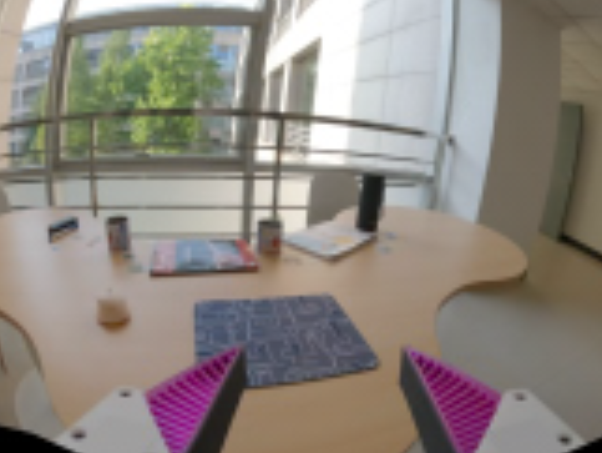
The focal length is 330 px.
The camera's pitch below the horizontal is 19 degrees.
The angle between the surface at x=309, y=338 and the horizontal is 0 degrees.
